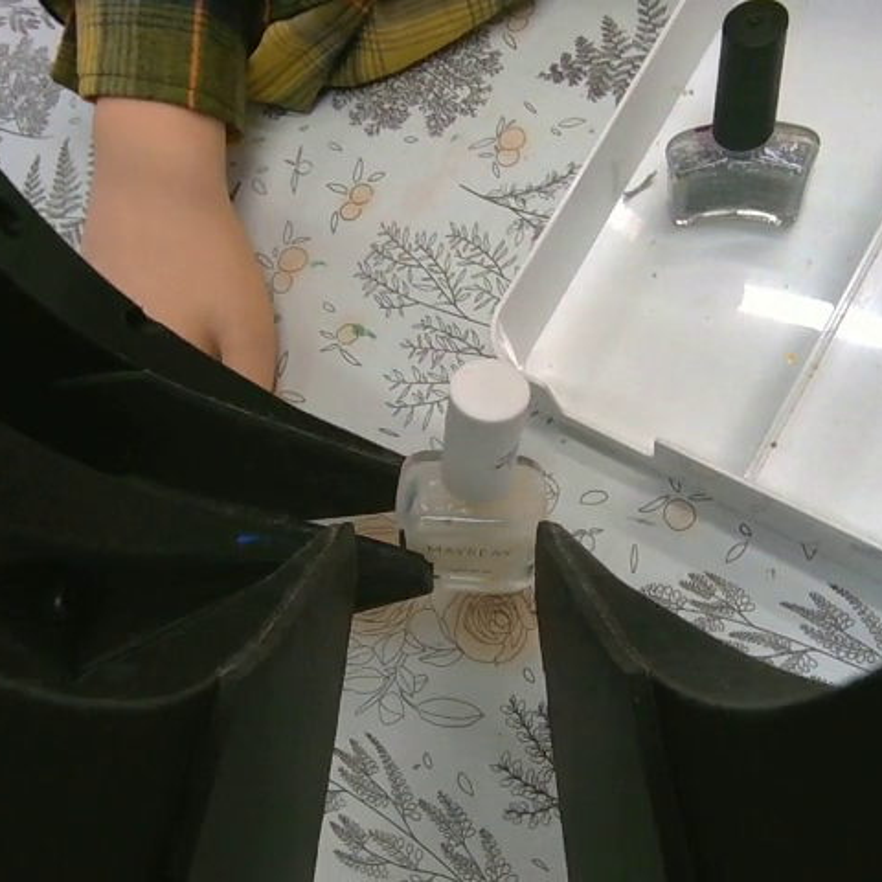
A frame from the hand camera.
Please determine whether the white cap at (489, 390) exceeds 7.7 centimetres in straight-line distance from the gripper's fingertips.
No
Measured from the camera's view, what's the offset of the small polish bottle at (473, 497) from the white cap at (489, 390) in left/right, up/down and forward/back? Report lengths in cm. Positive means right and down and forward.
(-0.2, 2.1, 2.2)
